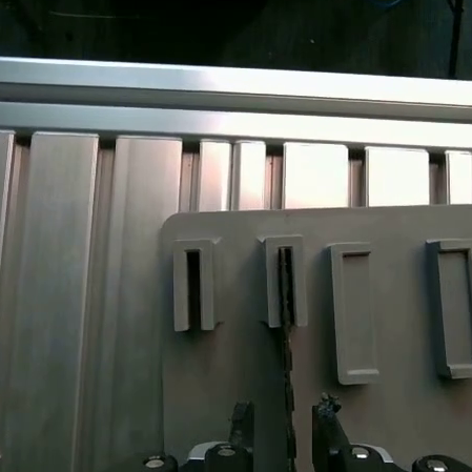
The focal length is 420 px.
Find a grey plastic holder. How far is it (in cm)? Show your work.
Position in the image: (462, 353)
Edges: (451, 238), (463, 378)
Apparent span = sqrt((463 - 451)**2 + (378 - 238)**2) = 141 px
Real span ~ 5.9 cm
Depth = focal length * real span / apparent span = 420 * 5.9 / 141 = 17.6 cm
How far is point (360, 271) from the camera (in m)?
0.178
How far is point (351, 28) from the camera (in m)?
1.062
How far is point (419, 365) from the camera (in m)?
0.184
